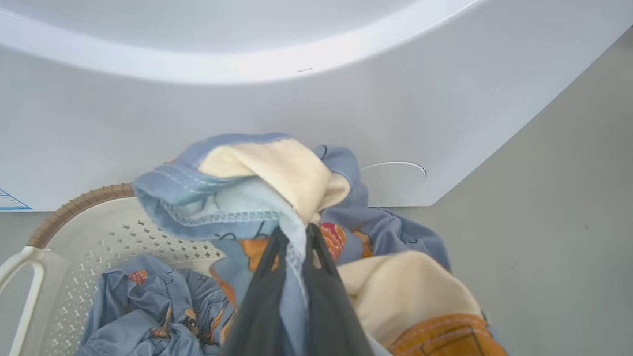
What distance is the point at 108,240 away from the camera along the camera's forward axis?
23.9 centimetres

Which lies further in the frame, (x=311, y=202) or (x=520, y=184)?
(x=520, y=184)

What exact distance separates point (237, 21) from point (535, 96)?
0.759 feet

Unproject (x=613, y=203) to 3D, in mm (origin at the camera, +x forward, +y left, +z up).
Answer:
(512, -541, -47)

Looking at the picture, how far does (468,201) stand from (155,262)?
0.438 metres

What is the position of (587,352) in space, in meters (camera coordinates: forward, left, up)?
(0.352, -0.348, -0.224)

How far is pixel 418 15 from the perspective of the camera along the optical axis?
17.1 cm

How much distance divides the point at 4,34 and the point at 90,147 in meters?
0.094

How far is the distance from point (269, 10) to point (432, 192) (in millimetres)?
293

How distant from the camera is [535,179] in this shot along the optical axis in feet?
1.659

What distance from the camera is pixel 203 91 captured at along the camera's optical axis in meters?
0.189

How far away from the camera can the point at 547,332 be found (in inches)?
14.08

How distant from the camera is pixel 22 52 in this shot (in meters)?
0.146

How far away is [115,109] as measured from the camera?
18.9 centimetres

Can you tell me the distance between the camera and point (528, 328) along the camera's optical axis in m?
0.356

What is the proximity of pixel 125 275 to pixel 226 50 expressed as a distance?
22.4 centimetres

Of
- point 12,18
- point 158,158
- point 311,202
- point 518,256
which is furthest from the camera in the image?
point 518,256

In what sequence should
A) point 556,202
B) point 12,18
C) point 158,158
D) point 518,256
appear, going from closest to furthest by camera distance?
point 12,18 < point 158,158 < point 518,256 < point 556,202

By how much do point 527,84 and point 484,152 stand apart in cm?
9.1

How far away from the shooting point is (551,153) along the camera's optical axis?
0.553m

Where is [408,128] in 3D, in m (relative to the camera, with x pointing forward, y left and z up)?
(0.248, -0.079, 0.042)

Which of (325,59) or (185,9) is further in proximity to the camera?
(325,59)
